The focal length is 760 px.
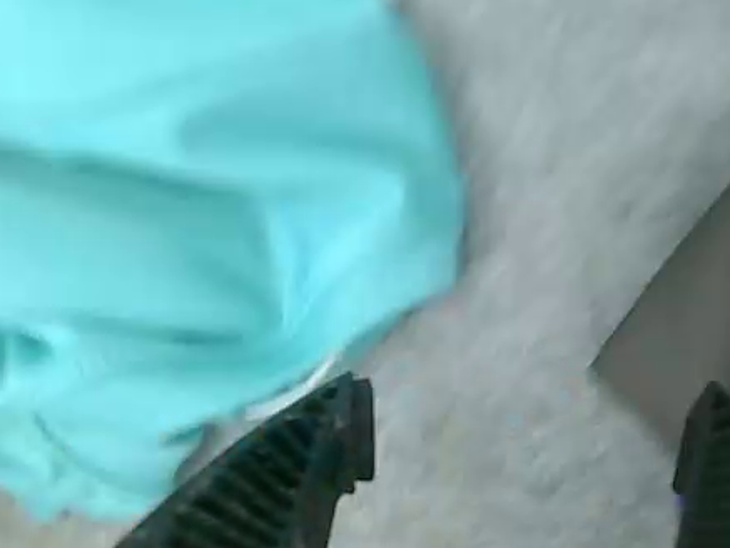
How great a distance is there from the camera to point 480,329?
206mm

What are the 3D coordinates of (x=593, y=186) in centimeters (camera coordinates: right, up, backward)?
(5.6, 2.2, -18.4)

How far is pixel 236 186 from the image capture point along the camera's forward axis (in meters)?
0.196

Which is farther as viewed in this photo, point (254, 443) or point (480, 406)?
point (480, 406)

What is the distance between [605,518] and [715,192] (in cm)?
10.9

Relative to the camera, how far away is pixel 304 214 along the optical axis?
0.197 m

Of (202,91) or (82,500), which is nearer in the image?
(202,91)

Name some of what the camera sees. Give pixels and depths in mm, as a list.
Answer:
- teal shirt (144, 157): 195 mm

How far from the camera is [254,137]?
0.189m

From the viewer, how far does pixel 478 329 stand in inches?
8.10

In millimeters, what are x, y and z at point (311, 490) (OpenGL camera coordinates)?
(-7, -30, -105)

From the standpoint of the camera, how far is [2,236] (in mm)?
199

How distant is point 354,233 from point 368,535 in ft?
0.350

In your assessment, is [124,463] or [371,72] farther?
[124,463]

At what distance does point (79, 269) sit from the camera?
20.2 centimetres

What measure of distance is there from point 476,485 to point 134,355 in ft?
0.355

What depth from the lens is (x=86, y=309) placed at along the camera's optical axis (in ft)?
0.679

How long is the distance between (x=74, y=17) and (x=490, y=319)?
125 millimetres
